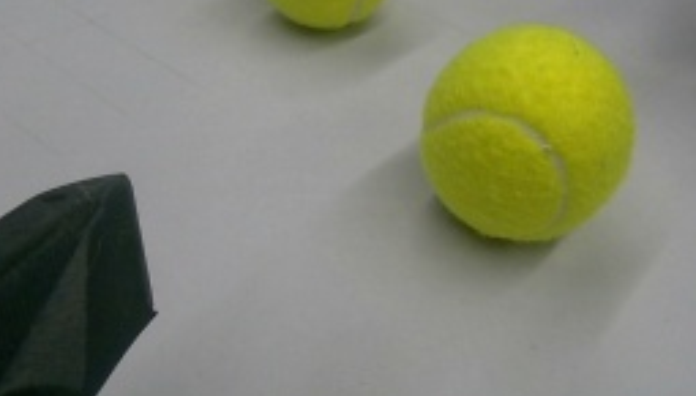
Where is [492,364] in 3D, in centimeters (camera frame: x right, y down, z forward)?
(4.1, 4.7, 16.1)

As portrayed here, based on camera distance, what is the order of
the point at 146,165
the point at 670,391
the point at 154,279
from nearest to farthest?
1. the point at 670,391
2. the point at 154,279
3. the point at 146,165

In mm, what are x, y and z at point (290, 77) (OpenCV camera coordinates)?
(-24, -51, 259)

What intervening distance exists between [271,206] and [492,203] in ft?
0.25

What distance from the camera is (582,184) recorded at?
0.521ft

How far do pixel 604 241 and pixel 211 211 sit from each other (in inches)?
5.26

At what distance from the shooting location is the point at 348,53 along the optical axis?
0.902 feet

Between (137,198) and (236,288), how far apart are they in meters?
0.05

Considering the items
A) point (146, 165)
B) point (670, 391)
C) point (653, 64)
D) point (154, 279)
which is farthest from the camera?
point (653, 64)

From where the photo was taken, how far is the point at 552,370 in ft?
0.52

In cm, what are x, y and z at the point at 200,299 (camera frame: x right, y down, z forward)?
(-4.3, 3.0, 17.6)

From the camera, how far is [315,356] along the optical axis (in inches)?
6.41

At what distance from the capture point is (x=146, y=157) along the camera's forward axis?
22.0 cm

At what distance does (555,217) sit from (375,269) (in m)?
0.06

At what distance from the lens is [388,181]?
0.21 metres

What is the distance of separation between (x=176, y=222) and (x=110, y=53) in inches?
4.32

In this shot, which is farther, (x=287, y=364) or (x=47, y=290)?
(x=287, y=364)

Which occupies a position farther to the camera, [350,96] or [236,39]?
[236,39]

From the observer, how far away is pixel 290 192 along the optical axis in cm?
20.9

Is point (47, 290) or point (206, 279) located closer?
point (47, 290)

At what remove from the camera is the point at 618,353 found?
163mm

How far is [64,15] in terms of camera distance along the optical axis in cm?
29.0

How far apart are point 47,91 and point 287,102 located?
0.307 feet
